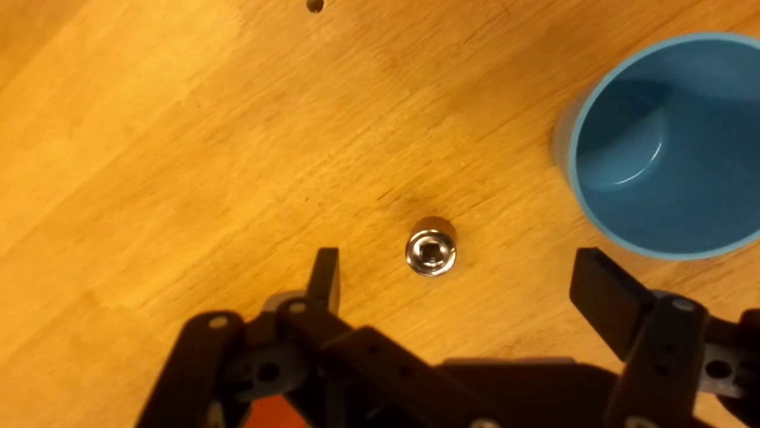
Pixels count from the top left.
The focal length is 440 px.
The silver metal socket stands 28 millimetres high.
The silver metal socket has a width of 26 millimetres.
